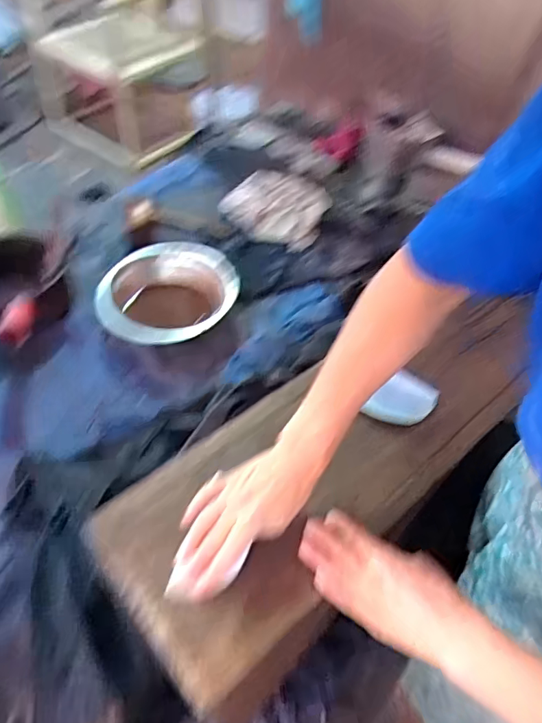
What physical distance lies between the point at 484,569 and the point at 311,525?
7.46 inches

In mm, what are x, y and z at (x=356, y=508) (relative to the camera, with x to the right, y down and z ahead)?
(97, 168, 555)

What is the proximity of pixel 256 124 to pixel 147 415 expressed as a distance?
1.166 m

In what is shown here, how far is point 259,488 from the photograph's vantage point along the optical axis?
479 millimetres

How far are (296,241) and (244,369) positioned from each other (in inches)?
17.79

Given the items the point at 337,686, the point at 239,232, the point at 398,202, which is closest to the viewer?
the point at 337,686

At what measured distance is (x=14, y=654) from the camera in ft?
1.711

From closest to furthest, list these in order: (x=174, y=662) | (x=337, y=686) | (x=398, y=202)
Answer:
(x=174, y=662) → (x=337, y=686) → (x=398, y=202)

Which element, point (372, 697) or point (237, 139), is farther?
point (237, 139)

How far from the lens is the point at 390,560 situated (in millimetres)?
458

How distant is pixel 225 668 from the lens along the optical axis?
0.447 m

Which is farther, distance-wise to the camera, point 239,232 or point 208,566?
point 239,232

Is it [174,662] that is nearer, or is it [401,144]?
[174,662]

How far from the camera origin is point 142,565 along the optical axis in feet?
1.622

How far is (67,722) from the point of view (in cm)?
48.7

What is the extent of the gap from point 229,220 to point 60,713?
934mm

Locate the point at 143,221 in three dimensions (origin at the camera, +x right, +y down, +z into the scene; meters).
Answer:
(-0.285, -0.314, 1.089)

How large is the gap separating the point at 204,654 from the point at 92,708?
5.65 inches

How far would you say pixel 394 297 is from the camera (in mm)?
426

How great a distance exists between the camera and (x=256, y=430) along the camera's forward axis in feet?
1.973

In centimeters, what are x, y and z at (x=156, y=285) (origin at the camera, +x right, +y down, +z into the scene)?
(-22.3, -14.7, 94.7)

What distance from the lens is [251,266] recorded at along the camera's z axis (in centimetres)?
102.2

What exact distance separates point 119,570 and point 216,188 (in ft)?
3.574
